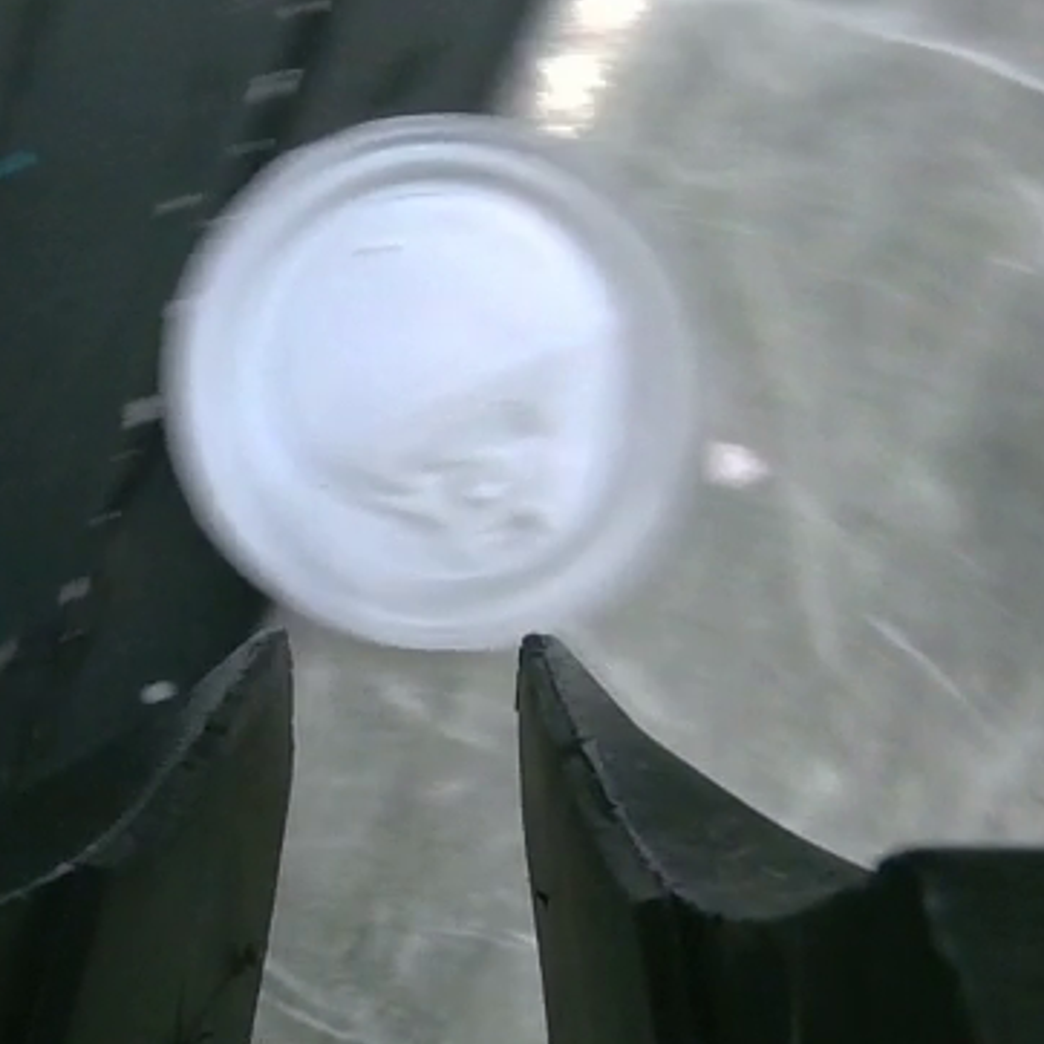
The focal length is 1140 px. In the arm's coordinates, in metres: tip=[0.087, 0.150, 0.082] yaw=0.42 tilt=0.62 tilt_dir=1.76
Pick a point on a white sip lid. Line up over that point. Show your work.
White sip lid: at (431, 387)
Spot straight below the gripper: (355, 514)
Offset right in the image ≈ 0.015 m
Offset up in the image ≈ 0.025 m
Image right, in the arm's axes = (cos(yaw), sin(yaw)) = (cos(0.42), sin(0.42)) = (0.913, 0.408)
Image up, in the arm's axes = (-sin(yaw), cos(yaw)) = (-0.408, 0.913)
Move = offset right · image right + offset up · image up = 0.015 · (0.913, 0.408) + 0.025 · (-0.408, 0.913) = (0.003, 0.029) m
New position = tip + move = (0.087, 0.150) + (0.003, 0.029) = (0.090, 0.179) m
Length of the move = √(0.003² + 0.029²) = 0.029 m
Lined up before the move (within 0.02 m)? 0.029 ≥ 0.02, so no
